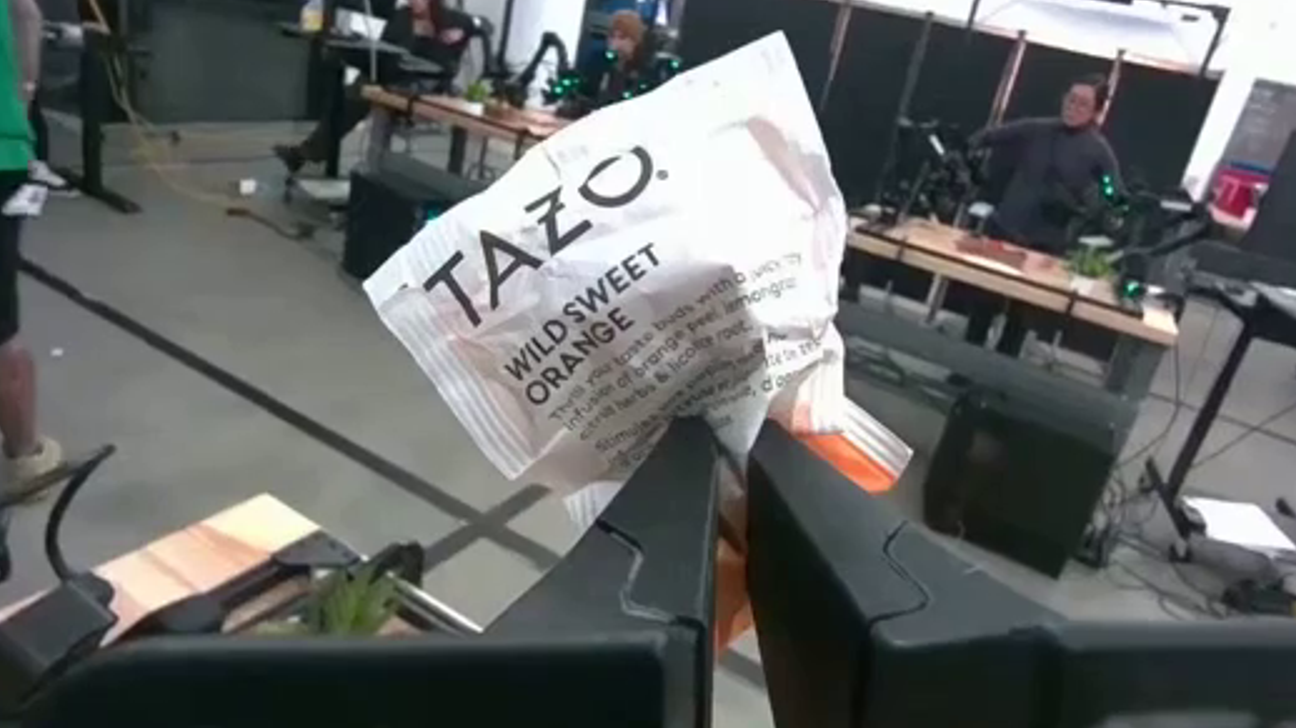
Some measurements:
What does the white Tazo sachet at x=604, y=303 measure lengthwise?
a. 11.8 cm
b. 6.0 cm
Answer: b.
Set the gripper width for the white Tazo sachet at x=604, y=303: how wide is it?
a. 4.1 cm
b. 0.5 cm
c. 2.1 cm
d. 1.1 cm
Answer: a.
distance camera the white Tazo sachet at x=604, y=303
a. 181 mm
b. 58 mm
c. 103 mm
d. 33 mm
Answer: c.
